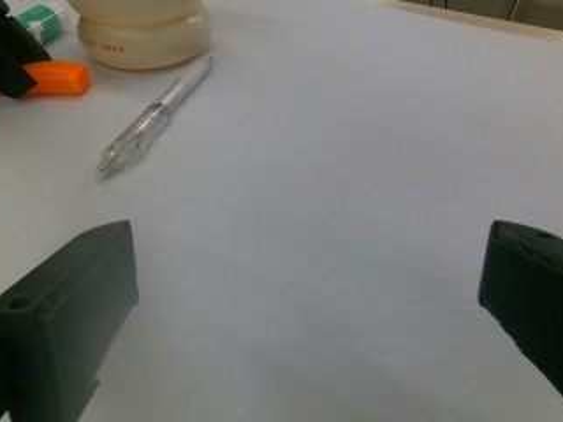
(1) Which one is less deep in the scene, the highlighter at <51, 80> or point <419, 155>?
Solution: Point <419, 155>
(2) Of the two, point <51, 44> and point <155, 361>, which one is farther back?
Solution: Point <51, 44>
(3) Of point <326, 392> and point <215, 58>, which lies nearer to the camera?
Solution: Point <326, 392>
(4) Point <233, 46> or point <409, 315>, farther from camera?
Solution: Point <233, 46>
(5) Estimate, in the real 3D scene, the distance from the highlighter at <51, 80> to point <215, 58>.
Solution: 117 mm
